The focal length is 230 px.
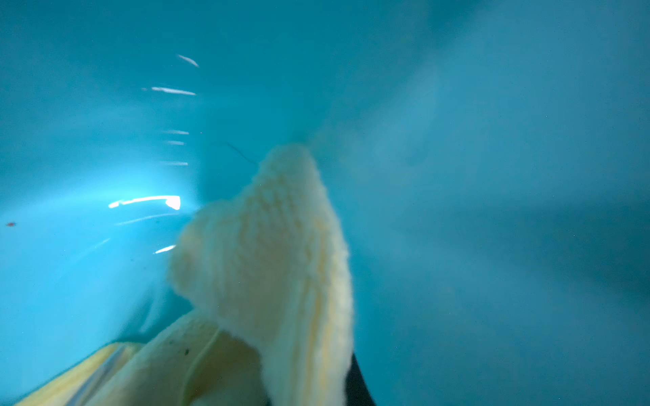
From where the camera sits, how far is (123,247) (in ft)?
0.315

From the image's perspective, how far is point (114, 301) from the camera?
10.0 cm

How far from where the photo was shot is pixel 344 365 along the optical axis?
6.7 cm

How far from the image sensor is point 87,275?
92mm
